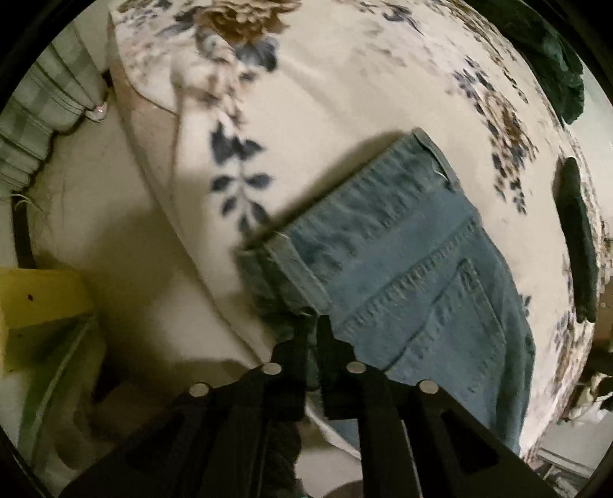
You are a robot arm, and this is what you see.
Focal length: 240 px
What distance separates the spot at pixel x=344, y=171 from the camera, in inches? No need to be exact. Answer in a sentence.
The camera sees the spot at pixel x=344, y=171 at a depth of 7in.
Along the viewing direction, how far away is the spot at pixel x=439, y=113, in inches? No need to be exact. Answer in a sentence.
From the viewpoint of this photo, the spot at pixel x=439, y=113 is 7in away.
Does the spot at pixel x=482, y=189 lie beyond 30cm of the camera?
no
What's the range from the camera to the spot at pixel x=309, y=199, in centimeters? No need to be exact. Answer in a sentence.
Looking through the camera, the spot at pixel x=309, y=199 is about 18cm away.
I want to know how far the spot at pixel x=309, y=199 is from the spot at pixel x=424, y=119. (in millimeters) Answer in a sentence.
Between the spot at pixel x=309, y=199 and the spot at pixel x=424, y=119, the distance is 152mm.
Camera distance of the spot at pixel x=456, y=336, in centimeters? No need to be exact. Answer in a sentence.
Along the camera's viewing axis, the spot at pixel x=456, y=336 is 18cm out.
